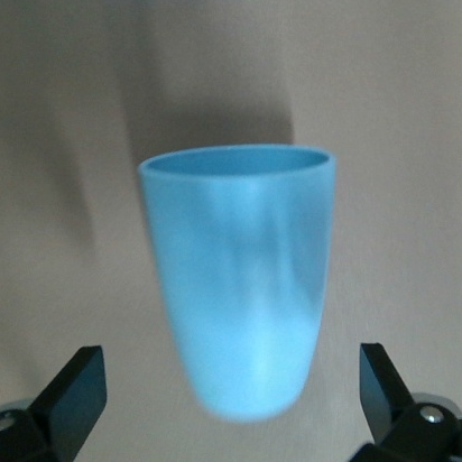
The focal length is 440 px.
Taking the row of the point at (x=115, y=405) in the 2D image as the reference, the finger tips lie above it.
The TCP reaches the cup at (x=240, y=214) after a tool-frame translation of 3 mm to the right, 52 mm up and 2 mm forward.
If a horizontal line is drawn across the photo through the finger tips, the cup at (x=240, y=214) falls above it.
